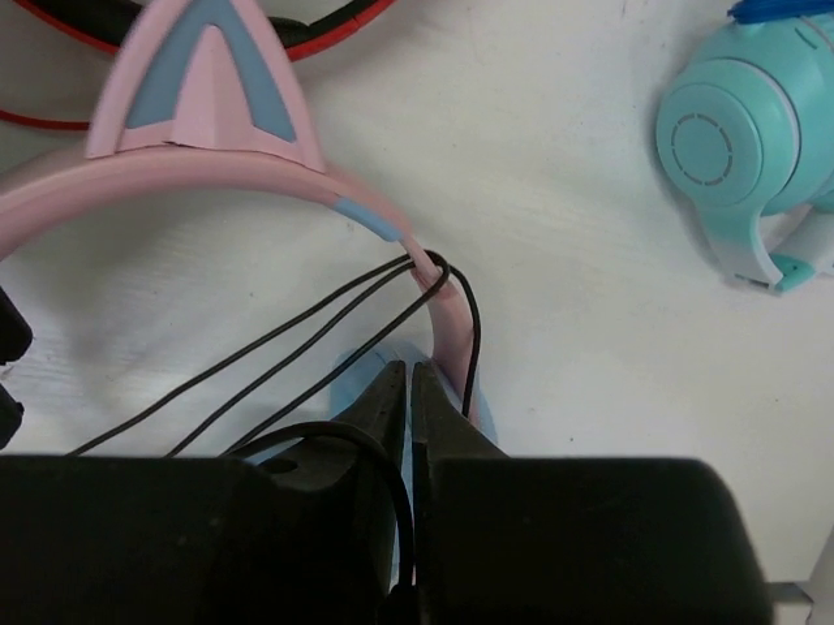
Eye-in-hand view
### Say whether the arm needs to shift left or right to align with the blue headphones.
[1] right
[2] left
[1]

